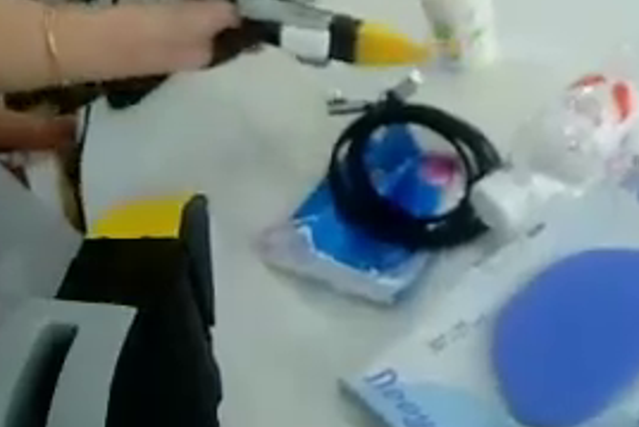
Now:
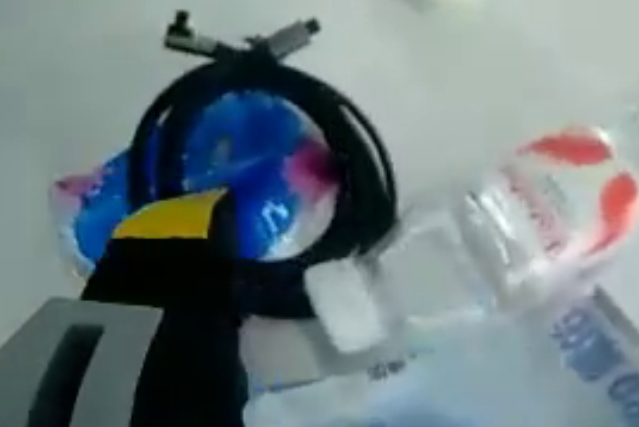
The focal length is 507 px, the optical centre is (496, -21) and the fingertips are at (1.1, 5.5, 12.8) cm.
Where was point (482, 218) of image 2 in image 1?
[553, 132]
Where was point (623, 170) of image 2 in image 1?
[618, 81]
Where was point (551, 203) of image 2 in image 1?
[588, 104]
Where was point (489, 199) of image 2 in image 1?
[556, 115]
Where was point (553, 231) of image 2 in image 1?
[595, 115]
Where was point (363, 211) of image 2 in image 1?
[485, 165]
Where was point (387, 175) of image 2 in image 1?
[488, 145]
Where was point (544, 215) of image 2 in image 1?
[587, 109]
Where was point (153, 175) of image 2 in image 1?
[352, 184]
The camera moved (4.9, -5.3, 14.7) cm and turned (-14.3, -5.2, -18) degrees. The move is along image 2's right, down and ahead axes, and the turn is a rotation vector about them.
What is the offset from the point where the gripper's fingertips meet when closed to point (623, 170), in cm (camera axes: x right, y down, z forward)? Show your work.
Same point in image 1: (618, 81)
Lens distortion: noticeable, but triangulation still works here
Corrected for the turn = (618, 81) rotated by (14.3, 5.2, 18) degrees = (645, -4)
Disparity in y = -4 - 170 = -174 px
Pixels from centre = -4 - (-21) = 17 px
Depth = (focal length * move down - pixels from centre * move ahead) / disparity = (507 * (-5.3) - 17 * 14.7) / (-174) = (-2687.1 - 249.9) / (-174) = -2937 / (-174) = 16.9 cm
Right of the camera ≈ 4.5 cm
Down from the camera ≈ 6.9 cm
Offset = (right, down, depth) - fingertips = (4.5, 6.9, 16.9) - (1.1, 5.5, 12.8) = (3.4, 1.4, 4.1) cm
Between the fingers? no
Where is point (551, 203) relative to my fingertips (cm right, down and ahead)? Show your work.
Same point in image 1: (588, 104)
Lens distortion: noticeable, but triangulation still works here
Corrected for the turn = (588, 104) rotated by (14.3, 5.2, 18) degrees = (609, 7)
Disparity in y = 7 - 203 = -196 px
Pixels from centre = 7 - (-21) = 28 px
Depth = (focal length * move down - pixels from centre * move ahead) / disparity = (507 * (-5.3) - 28 * 14.7) / (-196) = (-2687.1 - 411.6) / (-196) = -3098.7 / (-196) = 15.8 cm
Right of the camera ≈ 1.9 cm
Down from the camera ≈ 7.6 cm
Offset = (right, down, depth) - fingertips = (1.9, 7.6, 15.8) - (1.1, 5.5, 12.8) = (0.8, 2.1, 3.0) cm
Between the fingers? no
